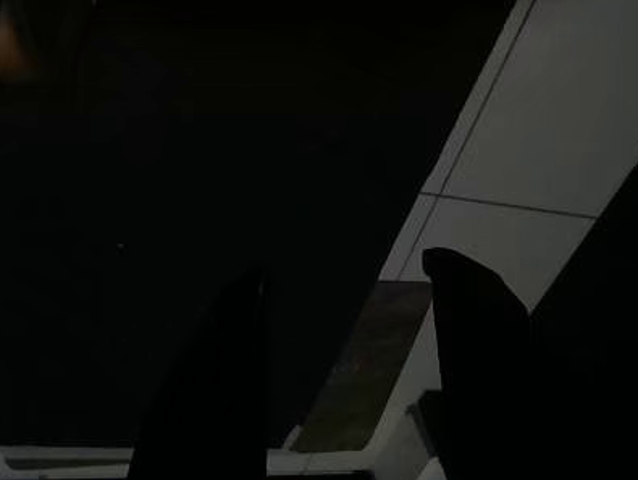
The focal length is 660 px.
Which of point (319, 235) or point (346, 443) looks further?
point (346, 443)

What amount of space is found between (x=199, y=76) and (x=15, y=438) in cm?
54.1

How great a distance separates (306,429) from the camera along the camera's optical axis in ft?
3.04

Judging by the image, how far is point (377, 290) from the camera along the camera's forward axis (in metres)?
0.79

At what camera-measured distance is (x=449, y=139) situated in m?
0.67

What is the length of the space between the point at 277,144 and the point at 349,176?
89mm

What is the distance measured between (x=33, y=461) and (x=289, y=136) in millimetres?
574

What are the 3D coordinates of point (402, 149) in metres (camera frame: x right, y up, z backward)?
(0.085, 0.093, -0.660)

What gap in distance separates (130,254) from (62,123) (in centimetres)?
16.1

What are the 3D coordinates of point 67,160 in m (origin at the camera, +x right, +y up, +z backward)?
(-0.229, 0.073, -0.581)

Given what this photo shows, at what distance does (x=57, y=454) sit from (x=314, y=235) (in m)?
0.47

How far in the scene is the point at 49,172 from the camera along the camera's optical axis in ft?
1.92

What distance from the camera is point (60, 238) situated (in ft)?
2.08

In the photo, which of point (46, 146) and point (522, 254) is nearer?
point (46, 146)

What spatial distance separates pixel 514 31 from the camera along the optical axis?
0.60m

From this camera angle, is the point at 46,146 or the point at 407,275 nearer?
the point at 46,146

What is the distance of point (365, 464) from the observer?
3.332 ft

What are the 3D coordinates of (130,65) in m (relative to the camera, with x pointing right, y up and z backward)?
(-0.160, 0.149, -0.538)

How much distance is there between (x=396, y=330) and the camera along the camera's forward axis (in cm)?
84.2

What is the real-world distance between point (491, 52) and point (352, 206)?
207mm

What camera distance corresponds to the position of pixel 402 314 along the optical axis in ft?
2.70
